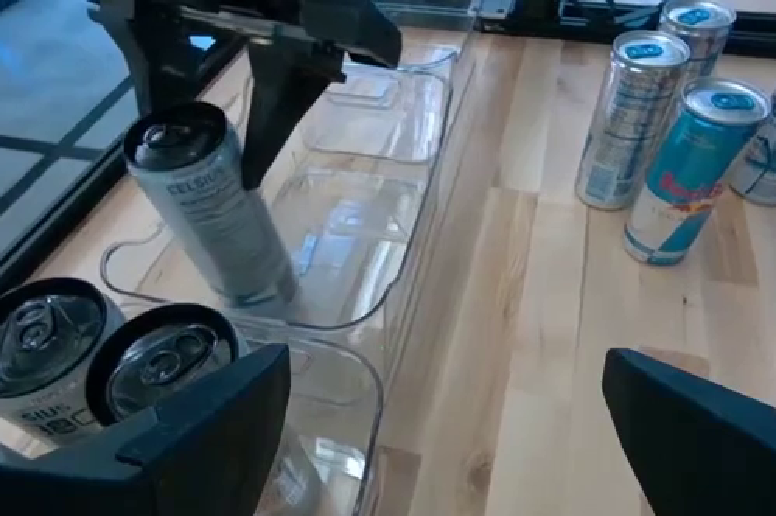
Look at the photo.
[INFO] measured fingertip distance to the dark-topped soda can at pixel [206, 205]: 20.8 centimetres
